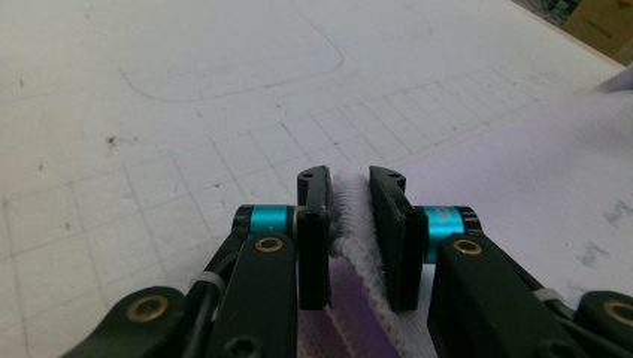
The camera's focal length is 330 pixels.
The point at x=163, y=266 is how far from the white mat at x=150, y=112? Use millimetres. roughly 83 mm
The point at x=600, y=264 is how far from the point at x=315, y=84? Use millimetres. roughly 183 mm
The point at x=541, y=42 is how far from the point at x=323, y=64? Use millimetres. roughly 296 mm
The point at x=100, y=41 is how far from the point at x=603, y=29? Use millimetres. roughly 2822 mm
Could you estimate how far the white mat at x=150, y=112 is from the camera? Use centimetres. roughly 16.0 cm
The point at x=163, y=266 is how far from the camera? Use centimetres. roughly 11.6 cm
